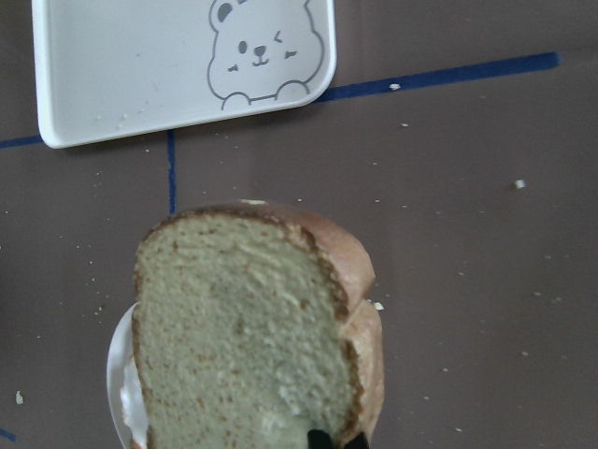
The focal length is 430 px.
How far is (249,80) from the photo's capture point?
36.4 cm

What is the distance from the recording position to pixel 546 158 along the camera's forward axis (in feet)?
0.862

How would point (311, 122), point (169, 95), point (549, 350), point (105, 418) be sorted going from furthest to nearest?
point (105, 418) > point (169, 95) > point (311, 122) > point (549, 350)

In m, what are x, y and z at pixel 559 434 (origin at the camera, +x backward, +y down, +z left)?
(-0.266, 0.131, -0.160)

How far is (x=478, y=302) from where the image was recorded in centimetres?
28.6

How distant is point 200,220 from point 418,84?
21.7 cm

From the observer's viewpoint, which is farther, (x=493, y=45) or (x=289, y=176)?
(x=289, y=176)

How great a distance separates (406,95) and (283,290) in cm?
22.0

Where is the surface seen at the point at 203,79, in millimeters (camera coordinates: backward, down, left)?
(-388, -129, 87)

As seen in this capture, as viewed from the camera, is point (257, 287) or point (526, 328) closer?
point (257, 287)

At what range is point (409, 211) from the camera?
305mm

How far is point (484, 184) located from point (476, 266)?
5.4 cm

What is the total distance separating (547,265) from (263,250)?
21.2 cm

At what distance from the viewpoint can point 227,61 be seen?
0.374 metres

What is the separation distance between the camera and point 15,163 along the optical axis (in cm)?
54.2

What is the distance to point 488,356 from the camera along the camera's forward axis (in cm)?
28.4

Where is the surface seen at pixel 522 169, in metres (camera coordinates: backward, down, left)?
(-0.269, -0.033, -0.139)

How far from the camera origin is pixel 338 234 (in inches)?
5.31

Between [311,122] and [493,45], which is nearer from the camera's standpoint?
[493,45]

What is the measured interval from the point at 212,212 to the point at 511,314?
0.733ft

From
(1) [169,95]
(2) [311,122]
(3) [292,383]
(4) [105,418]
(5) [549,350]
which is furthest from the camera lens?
(4) [105,418]

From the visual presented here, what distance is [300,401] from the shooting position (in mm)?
129

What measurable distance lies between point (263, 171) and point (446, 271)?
0.166m
